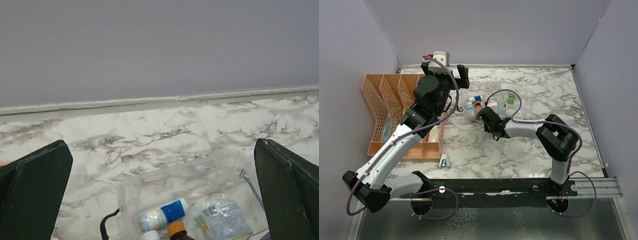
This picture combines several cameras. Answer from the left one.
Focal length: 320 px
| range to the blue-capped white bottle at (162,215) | 51.8 cm |
